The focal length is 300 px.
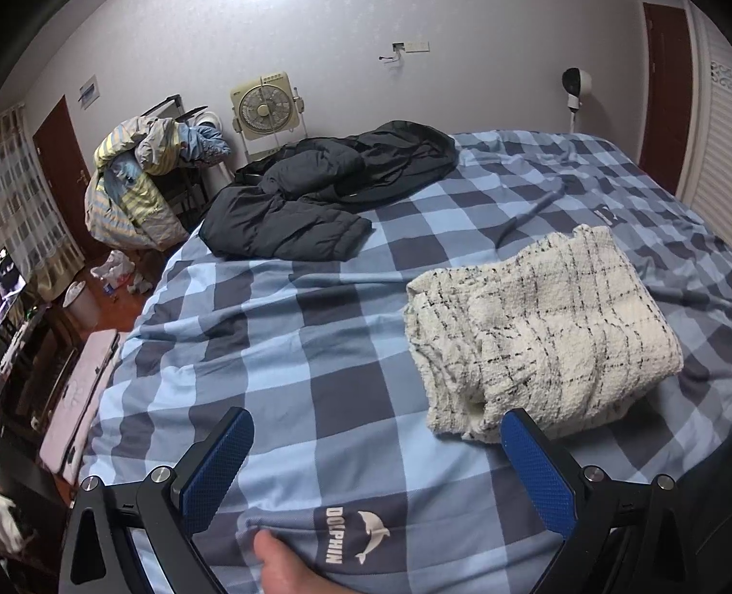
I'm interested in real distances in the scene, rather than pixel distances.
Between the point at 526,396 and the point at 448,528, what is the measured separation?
0.425 feet

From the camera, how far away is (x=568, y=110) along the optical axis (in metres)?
1.58

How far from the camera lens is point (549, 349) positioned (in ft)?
0.62

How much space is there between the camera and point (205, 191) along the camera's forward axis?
2060 millimetres

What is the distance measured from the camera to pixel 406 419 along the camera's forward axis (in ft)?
0.88

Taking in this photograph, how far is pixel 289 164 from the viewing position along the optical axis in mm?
628

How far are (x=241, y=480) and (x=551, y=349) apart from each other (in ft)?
1.00

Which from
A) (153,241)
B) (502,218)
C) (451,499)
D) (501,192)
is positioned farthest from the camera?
(153,241)

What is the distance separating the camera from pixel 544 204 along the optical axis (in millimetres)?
522

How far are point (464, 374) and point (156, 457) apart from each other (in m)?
0.36

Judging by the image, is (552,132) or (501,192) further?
(552,132)

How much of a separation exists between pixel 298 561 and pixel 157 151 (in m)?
1.51

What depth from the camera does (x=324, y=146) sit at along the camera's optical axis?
619 mm

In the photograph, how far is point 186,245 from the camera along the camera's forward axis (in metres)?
0.64

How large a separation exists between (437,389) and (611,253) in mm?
230

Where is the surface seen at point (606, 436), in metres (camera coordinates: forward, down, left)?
(0.203, 0.136, -0.245)

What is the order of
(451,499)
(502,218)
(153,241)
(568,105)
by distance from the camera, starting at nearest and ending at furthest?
(451,499)
(502,218)
(153,241)
(568,105)

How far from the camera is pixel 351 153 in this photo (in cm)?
58.4

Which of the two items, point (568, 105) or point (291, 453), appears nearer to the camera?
point (291, 453)

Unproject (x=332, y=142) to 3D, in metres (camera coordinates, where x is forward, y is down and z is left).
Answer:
(0.627, -0.363, 0.080)

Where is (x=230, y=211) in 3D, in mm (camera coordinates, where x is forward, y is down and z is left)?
(524, -172, 265)

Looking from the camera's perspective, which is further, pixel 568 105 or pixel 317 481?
pixel 568 105

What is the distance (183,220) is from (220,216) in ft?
5.67
